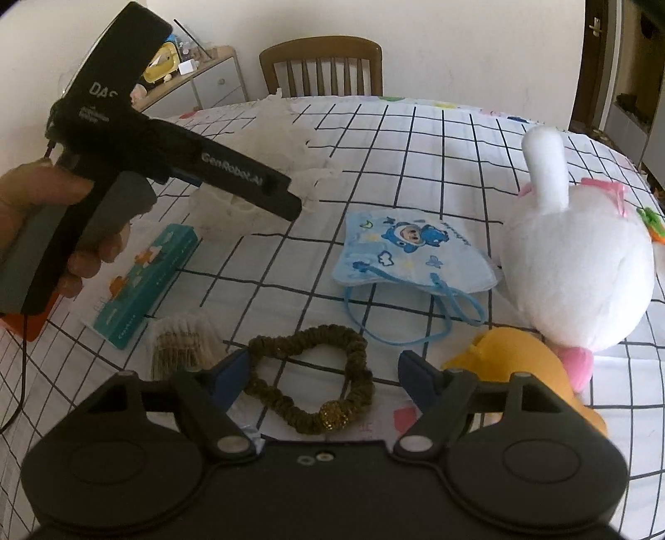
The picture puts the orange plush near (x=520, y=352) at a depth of 12.0 centimetres.
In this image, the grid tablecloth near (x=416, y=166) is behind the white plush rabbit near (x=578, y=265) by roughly 16.4 centimetres.
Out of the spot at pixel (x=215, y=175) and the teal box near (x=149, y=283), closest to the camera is the spot at pixel (x=215, y=175).
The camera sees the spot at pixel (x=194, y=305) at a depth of 20.8 centimetres.
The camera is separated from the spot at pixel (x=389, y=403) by 15.0 centimetres.
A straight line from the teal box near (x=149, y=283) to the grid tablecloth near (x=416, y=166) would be 25.4 centimetres long.
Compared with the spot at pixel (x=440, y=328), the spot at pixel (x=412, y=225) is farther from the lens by 4.5 centimetres.
